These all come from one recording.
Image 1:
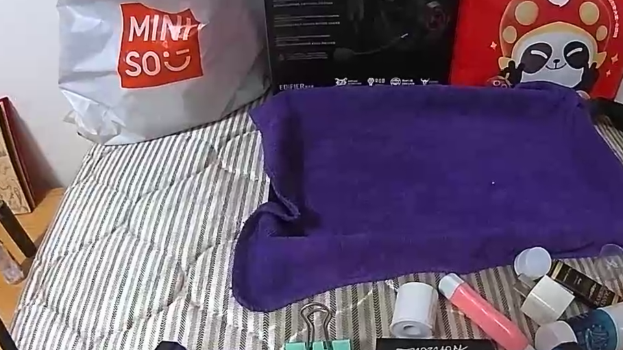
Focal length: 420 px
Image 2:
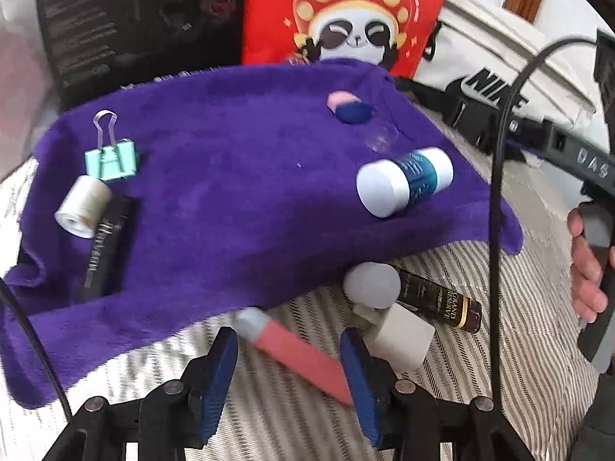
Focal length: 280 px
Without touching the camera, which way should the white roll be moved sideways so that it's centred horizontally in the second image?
right

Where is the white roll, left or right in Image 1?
right

